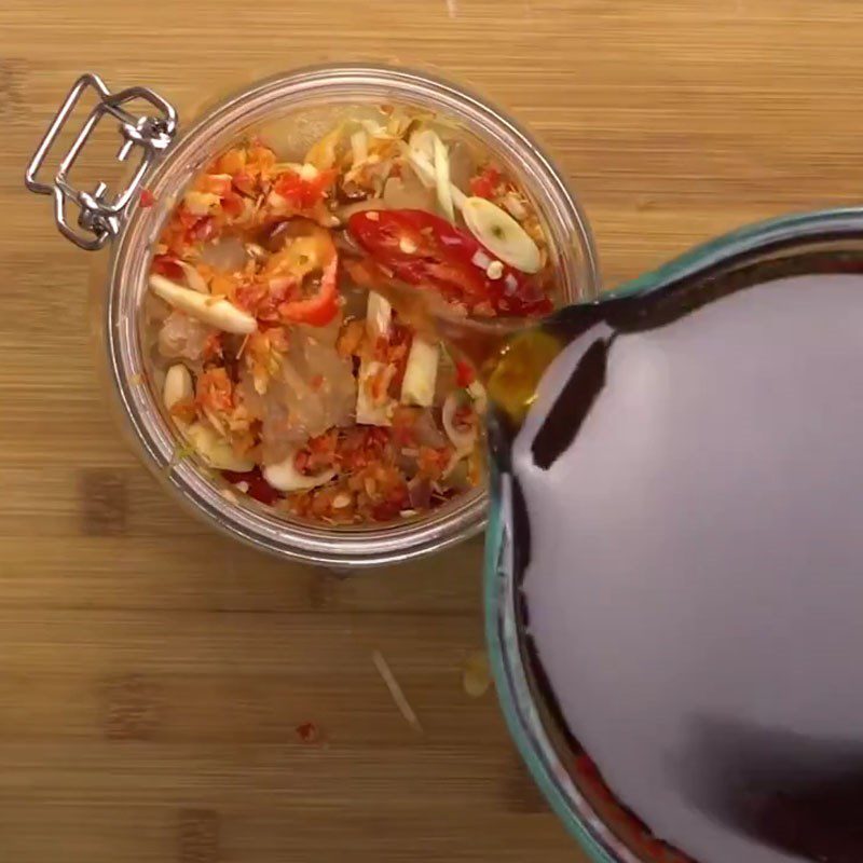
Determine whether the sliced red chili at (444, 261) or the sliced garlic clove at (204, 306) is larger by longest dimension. sliced red chili
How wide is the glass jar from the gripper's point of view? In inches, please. 4.1
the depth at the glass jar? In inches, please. 16.4
